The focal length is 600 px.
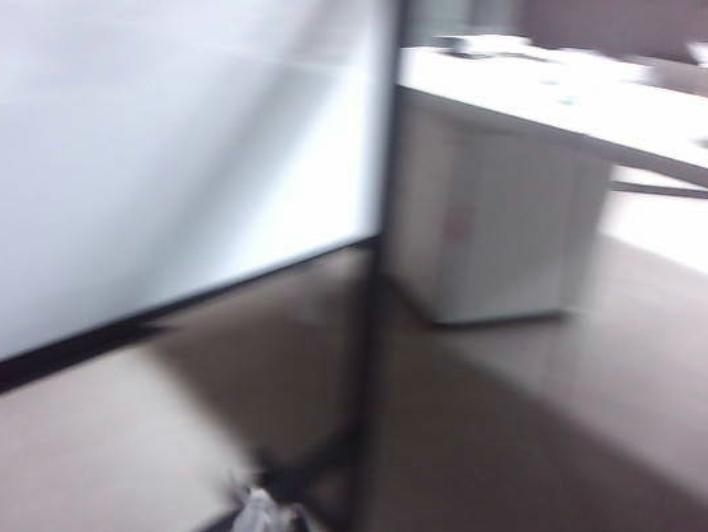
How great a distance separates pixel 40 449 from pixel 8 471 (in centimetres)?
8.2

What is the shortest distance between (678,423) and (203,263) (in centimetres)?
144.5

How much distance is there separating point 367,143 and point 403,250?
52.83 inches

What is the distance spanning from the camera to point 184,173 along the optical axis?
0.54 metres

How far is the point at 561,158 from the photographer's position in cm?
168.8

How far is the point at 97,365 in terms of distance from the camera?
167.5 centimetres

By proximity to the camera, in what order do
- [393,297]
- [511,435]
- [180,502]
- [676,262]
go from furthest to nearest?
[676,262] → [393,297] → [511,435] → [180,502]

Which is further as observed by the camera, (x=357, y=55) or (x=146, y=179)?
(x=357, y=55)

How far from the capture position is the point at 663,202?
3125 mm

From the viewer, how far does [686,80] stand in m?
1.45

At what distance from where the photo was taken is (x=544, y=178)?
169.7 cm

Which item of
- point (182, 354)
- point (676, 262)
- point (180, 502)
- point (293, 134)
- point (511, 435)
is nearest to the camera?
point (293, 134)

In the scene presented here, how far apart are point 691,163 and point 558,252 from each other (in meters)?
0.96

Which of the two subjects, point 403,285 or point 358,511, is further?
point 403,285

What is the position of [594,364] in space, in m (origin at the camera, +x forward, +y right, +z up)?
(1.790, 0.708, -0.290)

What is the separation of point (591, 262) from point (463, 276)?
424mm

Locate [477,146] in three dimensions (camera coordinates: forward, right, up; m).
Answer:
(1.591, 0.322, 0.310)

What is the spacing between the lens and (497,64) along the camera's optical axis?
5.197 ft

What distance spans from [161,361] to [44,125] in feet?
4.47

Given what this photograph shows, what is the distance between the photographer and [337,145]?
0.68m

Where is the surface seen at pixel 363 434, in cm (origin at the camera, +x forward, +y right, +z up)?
(96.5, 1.6, -27.3)

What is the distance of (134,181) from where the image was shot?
0.51m

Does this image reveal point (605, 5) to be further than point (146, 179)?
Yes
